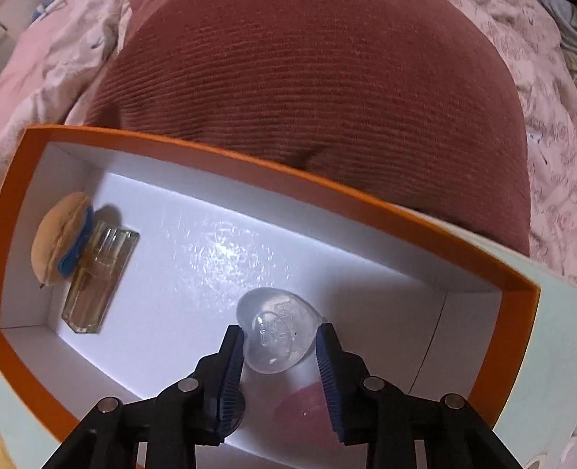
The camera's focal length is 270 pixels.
For the point at (366, 379) versus the plush burger at (58, 238), closer to the camera is the point at (366, 379).
The distance between the lens and the dark red cushion at (316, 64) is 0.095 m.
The range from the camera to the point at (276, 439) is 0.111 m.
Looking at the point at (357, 409) and the point at (366, 261), the one further back is the point at (366, 261).
The distance between the camera and the point at (177, 291) comes out to 0.128 m.
